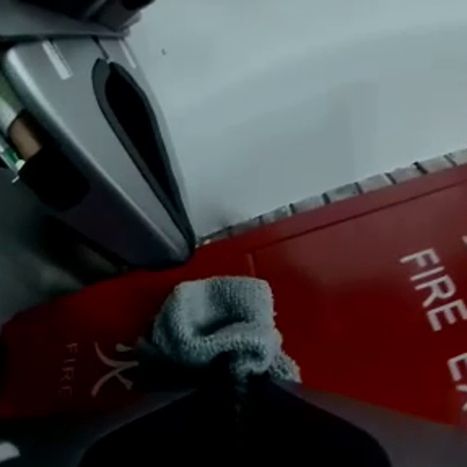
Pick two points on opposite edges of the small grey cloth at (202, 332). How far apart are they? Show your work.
Real span ≈ 6.1 cm
Edges: (151, 335), (276, 328)
Span in pixels = sqrt((276 - 151)^2 + (335 - 328)^2) = 125 px
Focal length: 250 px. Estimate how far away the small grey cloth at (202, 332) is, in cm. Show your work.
Distance from the camera = focal length * real span / span in pixels = 250 * 6.1 / 125 = 12.2 cm
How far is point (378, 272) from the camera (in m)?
0.115
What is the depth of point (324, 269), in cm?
12.8
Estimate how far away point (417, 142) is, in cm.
34.6
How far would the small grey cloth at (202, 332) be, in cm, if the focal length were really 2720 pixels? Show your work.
Distance from the camera = focal length * real span / span in pixels = 2720 * 6.1 / 125 = 132.7 cm
